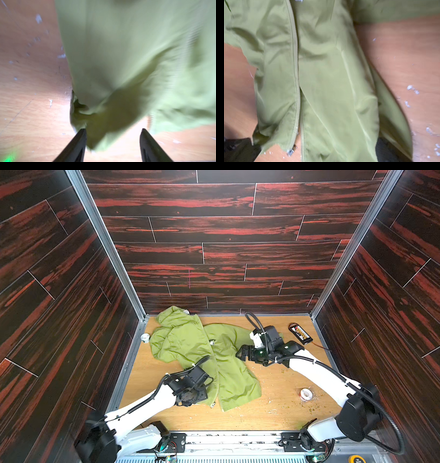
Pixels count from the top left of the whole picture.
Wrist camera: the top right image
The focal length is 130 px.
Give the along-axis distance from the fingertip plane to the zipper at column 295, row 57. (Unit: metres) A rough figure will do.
about 0.19 m
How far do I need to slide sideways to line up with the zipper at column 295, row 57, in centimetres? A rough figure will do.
3 cm to the left
